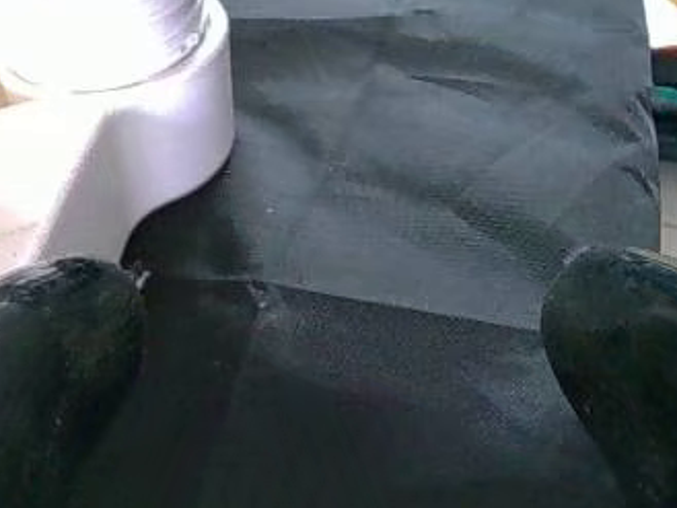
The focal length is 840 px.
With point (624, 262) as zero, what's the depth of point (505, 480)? 52mm more distance.
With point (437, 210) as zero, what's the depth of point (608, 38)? 50mm more distance.
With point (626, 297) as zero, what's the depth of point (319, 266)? 97mm more distance.
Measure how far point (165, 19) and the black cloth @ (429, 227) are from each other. approx 72mm
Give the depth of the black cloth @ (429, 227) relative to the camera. 189mm from the camera.
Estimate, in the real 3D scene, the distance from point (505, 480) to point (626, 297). roughly 68mm
